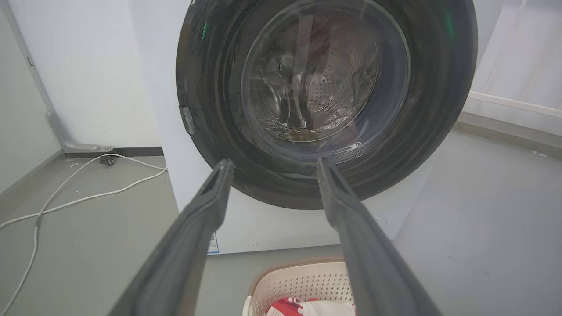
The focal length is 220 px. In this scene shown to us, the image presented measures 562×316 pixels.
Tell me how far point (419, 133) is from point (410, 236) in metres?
0.464

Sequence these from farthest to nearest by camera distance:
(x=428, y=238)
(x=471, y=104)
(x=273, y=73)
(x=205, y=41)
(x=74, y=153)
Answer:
(x=471, y=104), (x=74, y=153), (x=428, y=238), (x=273, y=73), (x=205, y=41)

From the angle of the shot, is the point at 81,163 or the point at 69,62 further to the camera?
the point at 81,163

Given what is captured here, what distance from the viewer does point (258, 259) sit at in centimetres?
62.3

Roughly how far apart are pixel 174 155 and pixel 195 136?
3.27 inches

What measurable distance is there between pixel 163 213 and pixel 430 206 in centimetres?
101.4

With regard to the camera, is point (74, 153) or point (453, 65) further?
point (74, 153)

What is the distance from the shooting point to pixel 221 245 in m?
0.580

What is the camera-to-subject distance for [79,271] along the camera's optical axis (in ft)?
1.871

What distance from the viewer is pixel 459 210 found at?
810 mm

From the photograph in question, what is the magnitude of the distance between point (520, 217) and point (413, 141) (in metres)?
0.786

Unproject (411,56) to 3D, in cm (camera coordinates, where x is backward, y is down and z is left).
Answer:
(-35.4, -16.0, -21.9)

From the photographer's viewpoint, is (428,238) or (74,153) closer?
(428,238)

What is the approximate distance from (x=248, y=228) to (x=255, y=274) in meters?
0.139

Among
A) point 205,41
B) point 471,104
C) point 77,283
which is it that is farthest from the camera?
point 471,104

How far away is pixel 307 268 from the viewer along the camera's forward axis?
464 mm

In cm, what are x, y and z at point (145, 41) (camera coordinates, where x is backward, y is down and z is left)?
(-31.6, -16.5, 20.3)

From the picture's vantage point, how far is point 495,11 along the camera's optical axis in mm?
348

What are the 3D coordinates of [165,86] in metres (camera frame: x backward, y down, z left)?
(-0.351, -0.108, 0.189)

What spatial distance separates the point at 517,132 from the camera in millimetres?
1196

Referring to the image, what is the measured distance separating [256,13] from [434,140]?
393 millimetres

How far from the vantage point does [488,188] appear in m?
0.923

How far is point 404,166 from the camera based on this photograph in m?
0.448
